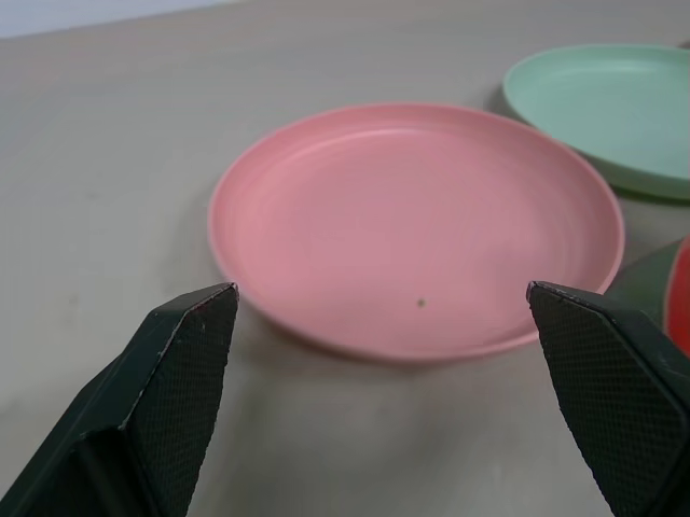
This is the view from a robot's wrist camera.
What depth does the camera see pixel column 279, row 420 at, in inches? About 5.9 in from the camera.
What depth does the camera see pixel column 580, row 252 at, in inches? About 7.5 in from the camera.
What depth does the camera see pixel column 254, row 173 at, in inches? About 9.5 in from the camera.
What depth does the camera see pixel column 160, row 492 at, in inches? About 2.5 in from the camera.
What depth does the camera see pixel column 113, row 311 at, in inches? About 7.5 in from the camera.
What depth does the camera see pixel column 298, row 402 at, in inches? About 6.1 in from the camera.
